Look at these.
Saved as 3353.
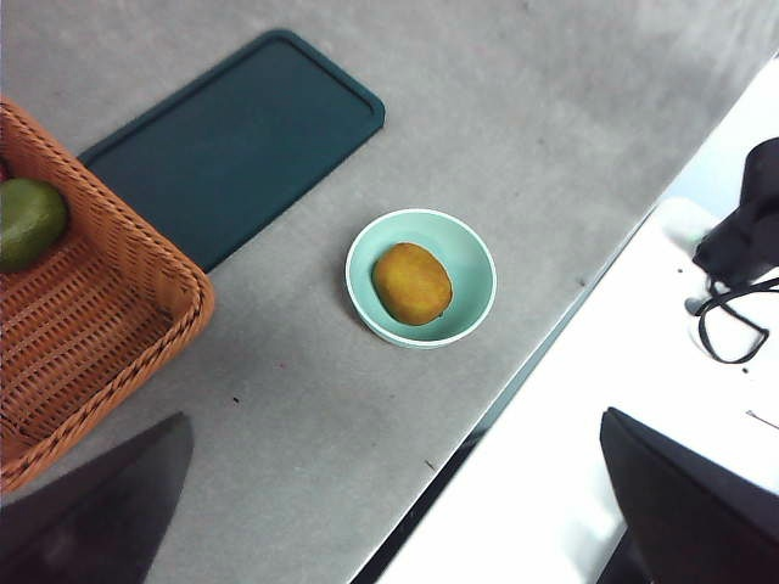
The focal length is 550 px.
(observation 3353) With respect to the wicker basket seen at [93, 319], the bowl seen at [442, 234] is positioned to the right in the frame.
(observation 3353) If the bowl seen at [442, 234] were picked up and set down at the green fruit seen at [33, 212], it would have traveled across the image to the left.
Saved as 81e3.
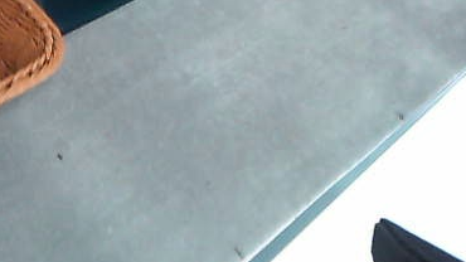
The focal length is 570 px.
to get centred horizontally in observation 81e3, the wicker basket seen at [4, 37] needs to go right.
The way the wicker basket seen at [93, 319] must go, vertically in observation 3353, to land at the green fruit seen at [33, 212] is up.
